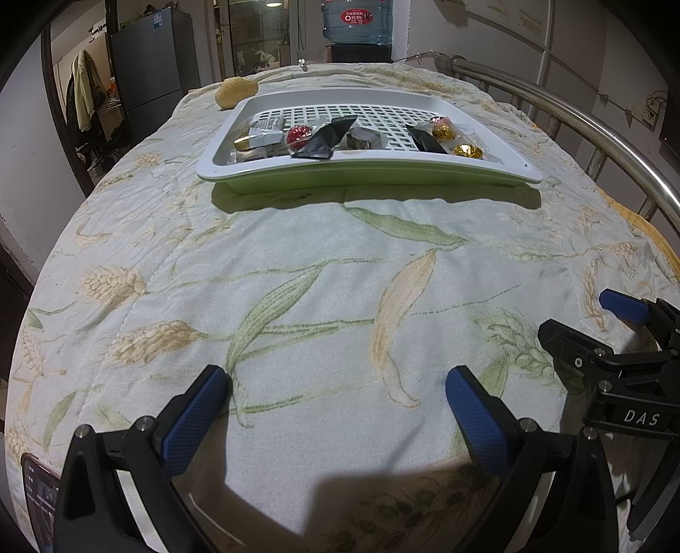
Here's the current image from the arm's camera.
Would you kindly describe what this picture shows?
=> A wide-angle indoor view shows black grippers with blue pads over a bed-like surface covered in leaf-and-wheat-patterned cloth, with a white and green tray of small wrapped items and a yellowish-brown roundish object beyond.
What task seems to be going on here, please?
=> Possibly picking up or sorting small wrapped items
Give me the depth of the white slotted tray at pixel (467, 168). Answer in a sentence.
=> The depth of the white slotted tray at pixel (467, 168) is 16.4 centimetres.
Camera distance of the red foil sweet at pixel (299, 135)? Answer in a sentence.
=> The red foil sweet at pixel (299, 135) sits 19.9 centimetres from the camera.
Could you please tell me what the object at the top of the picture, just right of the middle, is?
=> A large blue water bottle
